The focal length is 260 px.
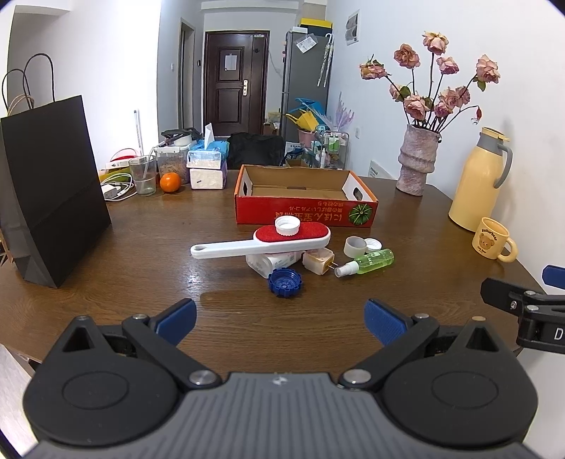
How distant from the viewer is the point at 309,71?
9.134 ft

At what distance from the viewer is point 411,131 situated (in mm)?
757

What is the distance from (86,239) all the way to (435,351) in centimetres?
62.3

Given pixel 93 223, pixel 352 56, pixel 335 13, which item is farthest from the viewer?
pixel 335 13

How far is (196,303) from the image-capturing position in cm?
38.9

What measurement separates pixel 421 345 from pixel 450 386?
0.081 feet

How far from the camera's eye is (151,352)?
6.7 cm

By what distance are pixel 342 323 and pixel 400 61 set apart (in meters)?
0.684

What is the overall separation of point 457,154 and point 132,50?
3.139 metres

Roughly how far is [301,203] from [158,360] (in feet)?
1.730

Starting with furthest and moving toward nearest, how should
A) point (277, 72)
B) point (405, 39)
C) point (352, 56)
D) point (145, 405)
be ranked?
point (277, 72) → point (352, 56) → point (405, 39) → point (145, 405)

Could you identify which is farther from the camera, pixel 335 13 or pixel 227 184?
pixel 335 13

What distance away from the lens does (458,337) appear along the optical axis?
0.232 ft

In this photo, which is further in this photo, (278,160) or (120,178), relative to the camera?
(278,160)

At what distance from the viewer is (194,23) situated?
3053 mm

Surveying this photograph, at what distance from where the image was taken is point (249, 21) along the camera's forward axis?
11.606ft

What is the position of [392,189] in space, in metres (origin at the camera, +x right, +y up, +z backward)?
(0.396, 0.167, -0.876)

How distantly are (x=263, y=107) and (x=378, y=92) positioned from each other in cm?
336.2

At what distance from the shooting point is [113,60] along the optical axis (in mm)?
2036

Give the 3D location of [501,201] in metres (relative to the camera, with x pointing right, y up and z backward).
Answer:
(0.752, 0.117, -0.661)

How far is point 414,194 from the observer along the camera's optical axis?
84.7cm

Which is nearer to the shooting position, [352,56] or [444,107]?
[444,107]

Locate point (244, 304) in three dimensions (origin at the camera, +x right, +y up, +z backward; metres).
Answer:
(-0.056, -0.106, -0.397)
